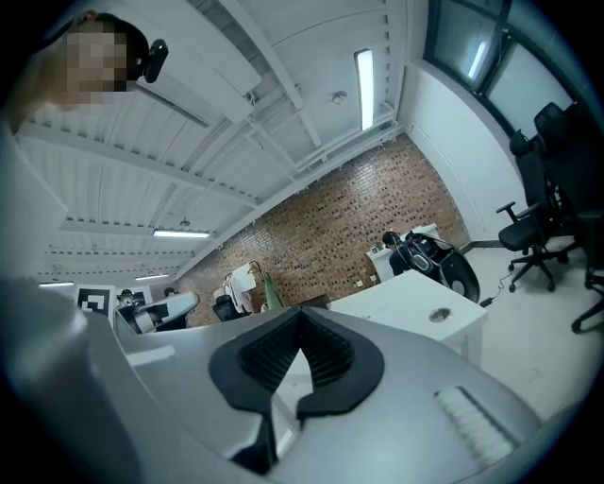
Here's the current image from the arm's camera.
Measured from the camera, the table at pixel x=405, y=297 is 1.5 ft away.
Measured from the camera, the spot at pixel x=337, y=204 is 7.9 ft away.
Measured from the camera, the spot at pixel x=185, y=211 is 7.4 ft away.
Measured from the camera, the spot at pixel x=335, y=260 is 7.8 ft away.
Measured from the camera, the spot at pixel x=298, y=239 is 8.7 ft away.
